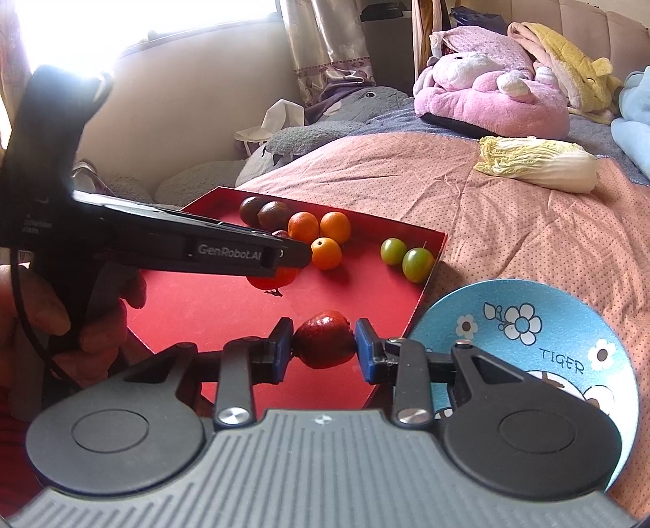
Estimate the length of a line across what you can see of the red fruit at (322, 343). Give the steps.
Real size ≈ 2.4 cm
Edges: (315, 315), (329, 368)
Size in the image = √((329 - 315)² + (368 - 315)²) = 55 px
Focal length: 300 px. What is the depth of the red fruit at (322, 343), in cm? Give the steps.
Distance = focal length × real size / size in the image = 300 × 2.4 / 55 = 13.1 cm
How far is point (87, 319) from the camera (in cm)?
12.1
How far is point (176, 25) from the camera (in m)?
0.923
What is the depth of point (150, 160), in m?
1.063
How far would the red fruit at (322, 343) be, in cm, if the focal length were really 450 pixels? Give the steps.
Distance = focal length × real size / size in the image = 450 × 2.4 / 55 = 19.6 cm
